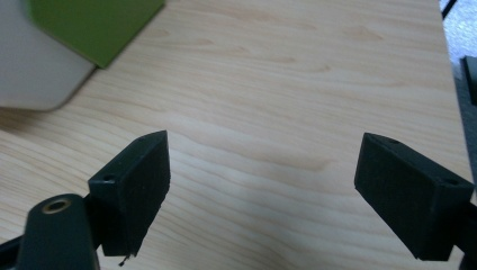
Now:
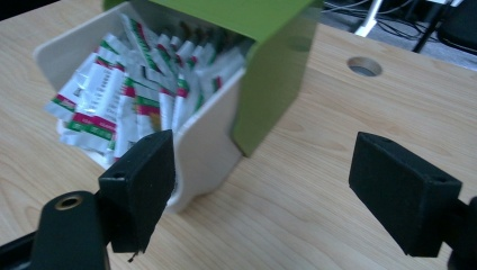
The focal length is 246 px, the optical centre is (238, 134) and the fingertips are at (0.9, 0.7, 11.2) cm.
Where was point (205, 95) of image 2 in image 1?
out of view
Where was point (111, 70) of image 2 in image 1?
out of view
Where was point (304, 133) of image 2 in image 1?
[170, 37]
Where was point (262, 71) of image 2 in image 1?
out of view
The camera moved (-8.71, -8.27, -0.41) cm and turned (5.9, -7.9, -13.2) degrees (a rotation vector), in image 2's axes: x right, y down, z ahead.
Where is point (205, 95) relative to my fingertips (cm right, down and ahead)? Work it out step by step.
Match in image 1: out of view, so can't triangulate
Depth: about 18.1 cm
Right of the camera = (x - centre x) * depth / focal length = (205 - 238) * 18.1 / 246 = -2.4 cm
Down from the camera = (y - centre y) * depth / focal length = (95 - 134) * 18.1 / 246 = -2.9 cm
Offset = (right, down, depth) - fingertips = (-2.4, -2.9, 18.1) - (0.9, 0.7, 11.2) = (-3.3, -3.6, 6.9) cm
Between the fingers? no
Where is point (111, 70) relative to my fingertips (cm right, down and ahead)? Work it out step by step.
Match in image 1: out of view, so can't triangulate
Depth: about 19.5 cm
Right of the camera = (x - centre x) * depth / focal length = (111 - 238) * 19.5 / 246 = -10.1 cm
Down from the camera = (y - centre y) * depth / focal length = (70 - 134) * 19.5 / 246 = -5.1 cm
Offset = (right, down, depth) - fingertips = (-10.1, -5.1, 19.5) - (0.9, 0.7, 11.2) = (-11.0, -5.8, 8.3) cm
Between the fingers? no
